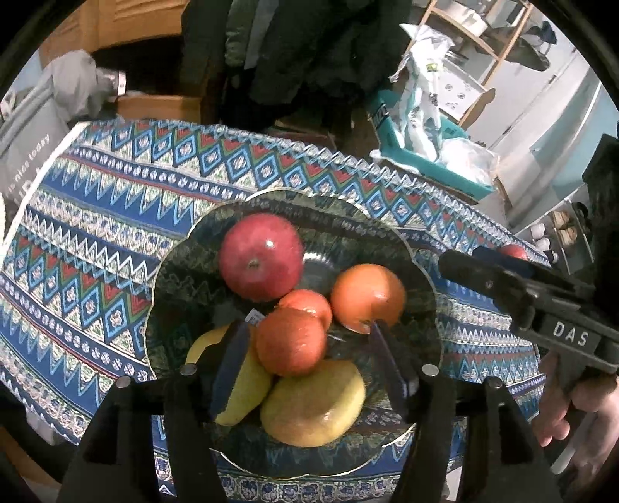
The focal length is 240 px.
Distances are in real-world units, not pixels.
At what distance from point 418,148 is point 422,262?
361mm

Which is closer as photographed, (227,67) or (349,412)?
(349,412)

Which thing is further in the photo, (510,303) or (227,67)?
(227,67)

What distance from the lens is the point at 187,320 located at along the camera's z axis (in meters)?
0.188

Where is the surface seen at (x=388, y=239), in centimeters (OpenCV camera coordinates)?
(7.8, -2.1, 22.0)

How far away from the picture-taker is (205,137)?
24.7 cm

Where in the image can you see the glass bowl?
(182, 293)

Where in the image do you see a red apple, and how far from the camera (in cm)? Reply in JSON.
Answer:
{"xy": [261, 257], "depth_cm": 16.7}

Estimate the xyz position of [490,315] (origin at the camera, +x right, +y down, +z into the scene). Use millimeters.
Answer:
(298, 89, 295)

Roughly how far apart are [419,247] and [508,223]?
1.559 metres

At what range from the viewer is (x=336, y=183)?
0.279 metres

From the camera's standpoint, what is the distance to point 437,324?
0.188 m

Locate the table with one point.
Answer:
(96, 217)

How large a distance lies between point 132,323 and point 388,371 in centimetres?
21.6

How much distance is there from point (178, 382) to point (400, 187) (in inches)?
13.04

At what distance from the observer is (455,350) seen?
0.231 meters

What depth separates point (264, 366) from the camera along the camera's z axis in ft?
0.467

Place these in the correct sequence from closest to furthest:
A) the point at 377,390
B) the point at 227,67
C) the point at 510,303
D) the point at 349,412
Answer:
the point at 510,303, the point at 349,412, the point at 377,390, the point at 227,67

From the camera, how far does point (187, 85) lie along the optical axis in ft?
1.542

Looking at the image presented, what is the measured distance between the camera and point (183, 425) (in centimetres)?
4.7
